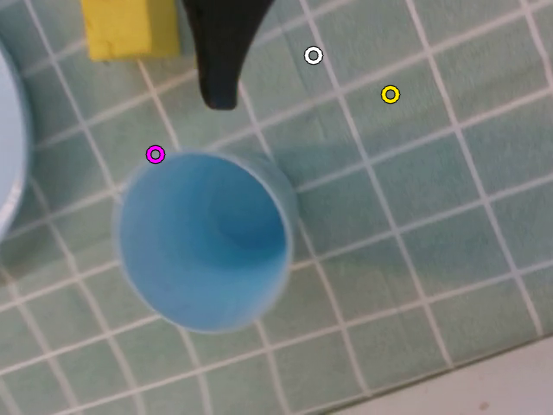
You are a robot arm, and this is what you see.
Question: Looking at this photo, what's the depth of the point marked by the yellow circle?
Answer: 11.0 inches

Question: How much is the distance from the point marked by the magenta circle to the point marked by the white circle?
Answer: 4.3 inches

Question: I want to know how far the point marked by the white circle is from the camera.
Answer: 11.1 inches

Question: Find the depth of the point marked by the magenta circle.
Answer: 12.4 inches

